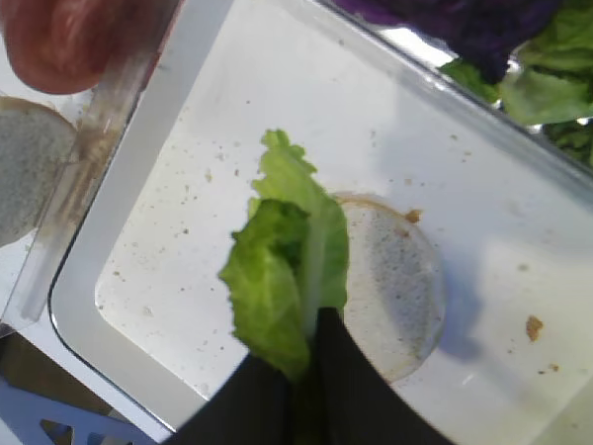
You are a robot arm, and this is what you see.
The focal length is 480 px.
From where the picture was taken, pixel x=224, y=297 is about 26.4 centimeters away.
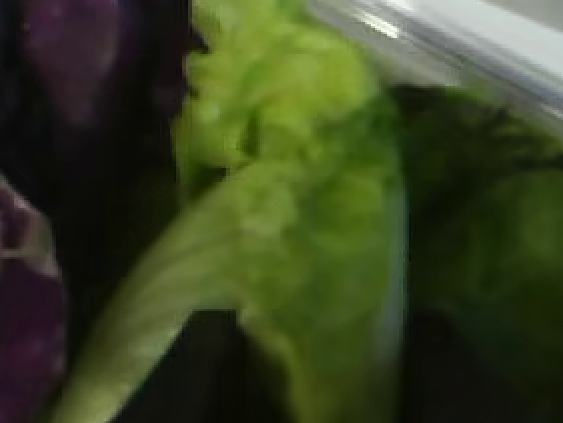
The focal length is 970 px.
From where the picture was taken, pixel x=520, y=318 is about 11.2 centimeters away.
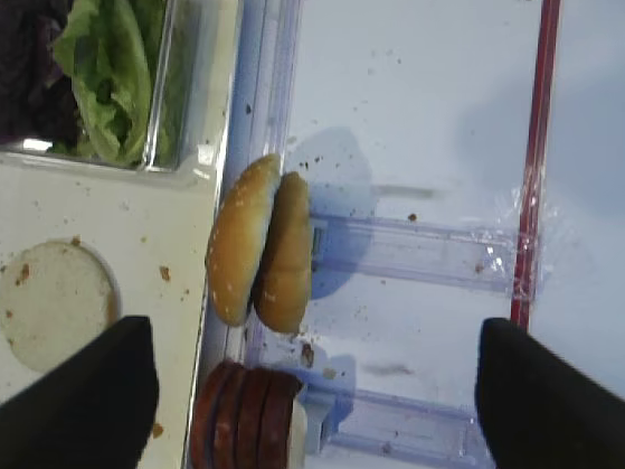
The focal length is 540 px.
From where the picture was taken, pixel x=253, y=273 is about 26.5 centimeters away.
